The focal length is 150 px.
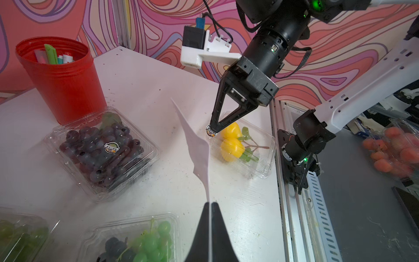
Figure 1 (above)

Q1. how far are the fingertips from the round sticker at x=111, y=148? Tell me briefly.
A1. Looks like 26.0 cm.

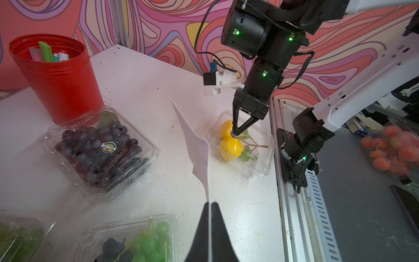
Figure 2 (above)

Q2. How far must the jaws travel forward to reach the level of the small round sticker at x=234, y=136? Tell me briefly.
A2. 26.2 cm ahead.

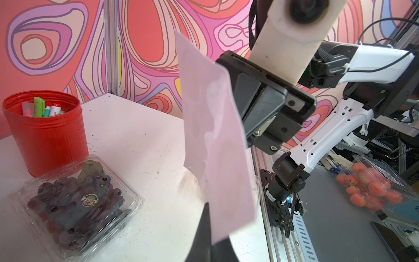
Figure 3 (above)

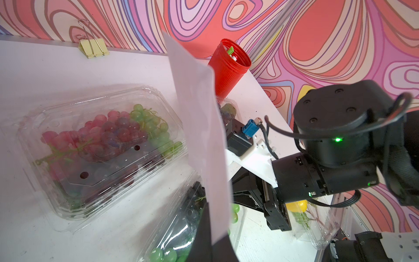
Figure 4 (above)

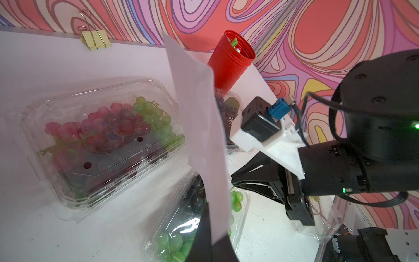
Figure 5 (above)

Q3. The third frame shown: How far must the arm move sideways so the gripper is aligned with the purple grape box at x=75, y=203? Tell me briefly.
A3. Around 23.1 cm to the left.

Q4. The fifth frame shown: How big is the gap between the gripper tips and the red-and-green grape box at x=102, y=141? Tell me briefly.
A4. About 20.8 cm.

